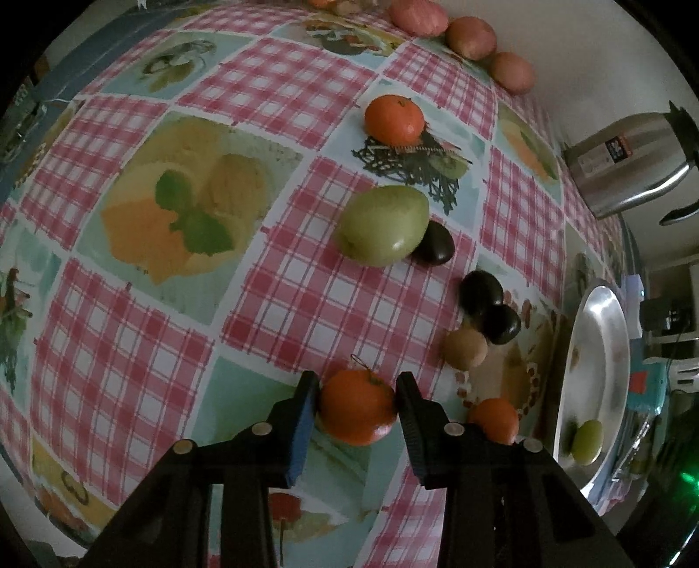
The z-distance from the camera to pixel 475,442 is 0.068 m.
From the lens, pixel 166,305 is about 0.112 m away.
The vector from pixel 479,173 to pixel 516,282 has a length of 0.094 m.
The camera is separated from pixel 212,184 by 0.126 m.
